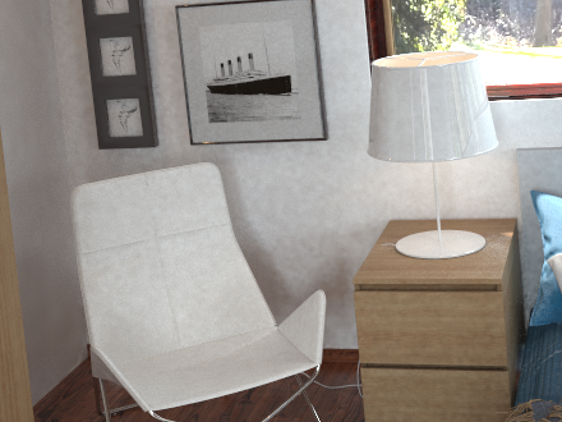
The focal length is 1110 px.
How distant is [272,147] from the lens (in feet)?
13.0

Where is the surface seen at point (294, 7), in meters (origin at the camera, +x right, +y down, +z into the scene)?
(0.05, -0.69, 3.75)

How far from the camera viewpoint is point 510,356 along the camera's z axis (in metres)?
3.33

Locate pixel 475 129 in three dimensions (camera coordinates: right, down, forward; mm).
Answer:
(576, -240, 3307)

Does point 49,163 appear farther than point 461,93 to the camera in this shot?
Yes

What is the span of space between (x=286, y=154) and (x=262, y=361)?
2.83 feet

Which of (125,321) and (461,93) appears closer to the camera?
(461,93)

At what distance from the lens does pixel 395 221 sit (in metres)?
3.85

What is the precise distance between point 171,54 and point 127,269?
83 centimetres

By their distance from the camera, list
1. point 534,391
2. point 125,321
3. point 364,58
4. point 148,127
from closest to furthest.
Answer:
1. point 534,391
2. point 125,321
3. point 364,58
4. point 148,127

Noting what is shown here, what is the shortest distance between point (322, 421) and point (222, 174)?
925 millimetres

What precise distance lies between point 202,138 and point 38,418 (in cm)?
107

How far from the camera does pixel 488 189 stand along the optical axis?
378 centimetres

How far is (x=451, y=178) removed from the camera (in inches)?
150

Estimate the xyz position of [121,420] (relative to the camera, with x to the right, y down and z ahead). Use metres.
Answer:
(-0.52, 0.67, 3.81)

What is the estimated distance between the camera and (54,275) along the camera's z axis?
411 centimetres

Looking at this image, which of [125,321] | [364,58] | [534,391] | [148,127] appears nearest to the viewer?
[534,391]

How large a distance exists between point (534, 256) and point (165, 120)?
1368mm

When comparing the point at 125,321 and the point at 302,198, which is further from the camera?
the point at 302,198

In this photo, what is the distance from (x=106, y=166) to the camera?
4154mm

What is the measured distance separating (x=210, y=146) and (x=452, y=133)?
3.48 ft

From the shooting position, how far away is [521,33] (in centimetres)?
374

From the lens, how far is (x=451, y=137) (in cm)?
328
